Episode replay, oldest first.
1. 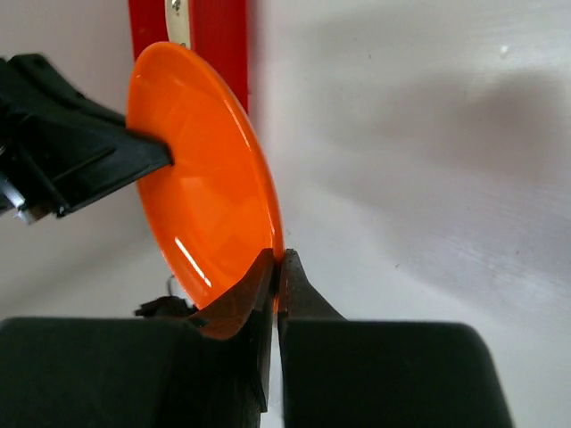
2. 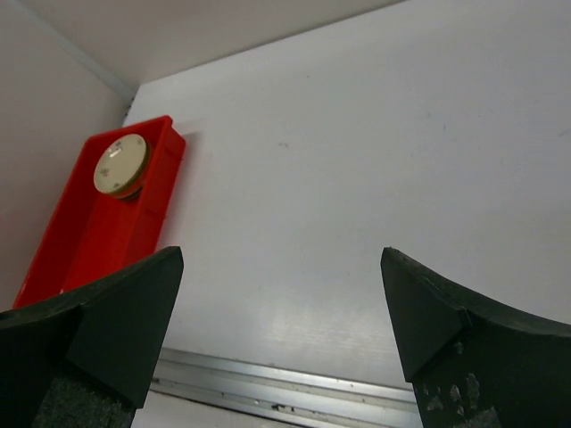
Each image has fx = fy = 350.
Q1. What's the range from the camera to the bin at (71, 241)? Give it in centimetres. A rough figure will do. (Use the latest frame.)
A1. 80cm

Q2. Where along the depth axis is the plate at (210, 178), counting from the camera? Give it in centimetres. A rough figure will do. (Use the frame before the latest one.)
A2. 20cm

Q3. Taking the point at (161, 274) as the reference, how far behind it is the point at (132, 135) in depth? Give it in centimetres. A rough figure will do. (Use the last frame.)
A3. 67cm

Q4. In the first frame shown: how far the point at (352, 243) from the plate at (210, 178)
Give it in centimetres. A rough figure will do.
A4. 19cm

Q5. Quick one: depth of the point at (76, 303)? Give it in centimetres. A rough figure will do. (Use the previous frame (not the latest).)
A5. 74cm

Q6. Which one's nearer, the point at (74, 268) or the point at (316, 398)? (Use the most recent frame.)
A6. The point at (316, 398)

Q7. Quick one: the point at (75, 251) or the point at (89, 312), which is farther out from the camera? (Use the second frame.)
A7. The point at (75, 251)

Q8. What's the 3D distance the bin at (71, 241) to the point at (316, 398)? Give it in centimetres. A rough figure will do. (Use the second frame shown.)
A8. 67cm

